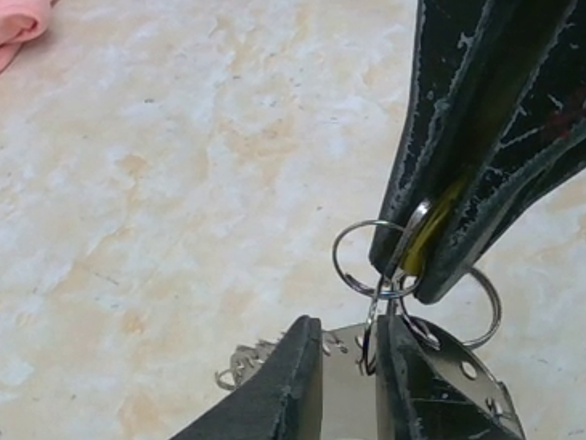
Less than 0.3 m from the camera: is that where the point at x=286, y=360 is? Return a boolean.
True
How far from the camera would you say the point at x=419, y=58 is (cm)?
Approximately 10.6 cm.
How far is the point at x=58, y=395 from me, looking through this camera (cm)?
It's about 30.6 cm away.
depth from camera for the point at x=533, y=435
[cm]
Around 24.7 cm.
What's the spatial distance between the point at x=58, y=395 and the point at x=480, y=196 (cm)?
roughly 24.9 cm
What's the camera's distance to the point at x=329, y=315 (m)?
I'd say 0.304 m.
